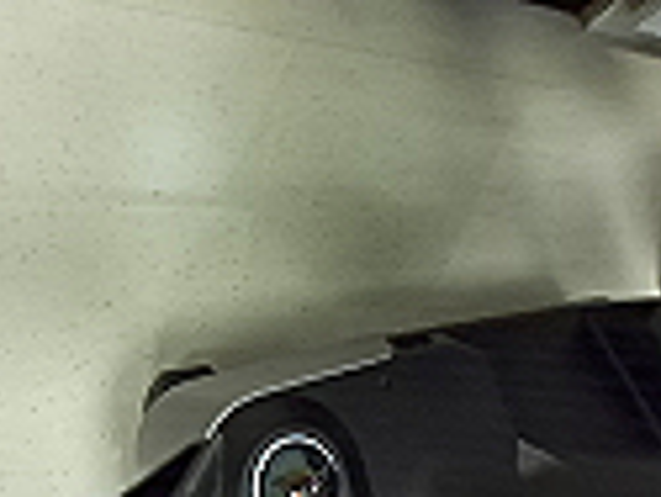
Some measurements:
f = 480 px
**Question:** Tell which is farther away: the point at (x=219, y=362) or the point at (x=314, y=118).
**Answer:** The point at (x=314, y=118).

**Question:** between the point at (x=13, y=436) and the pale speckled floor seen at (x=177, y=198) which is further from camera
**Answer:** The pale speckled floor seen at (x=177, y=198).

**Question:** From the camera's point of view, is the point at (x=182, y=60) or the point at (x=568, y=50) farther away?
**Answer:** The point at (x=568, y=50).

**Question:** Determine the distance from the pale speckled floor seen at (x=177, y=198) to the point at (x=568, y=50). A rough figure will do.
**Answer:** 90 cm.

**Question:** Calculate the distance from the point at (x=193, y=97) to the point at (x=13, y=436). A rough figure will do.
**Answer:** 47 cm.

**Question:** For this image, determine the depth of the point at (x=367, y=219). A rough figure will do.
**Answer:** 72 cm.

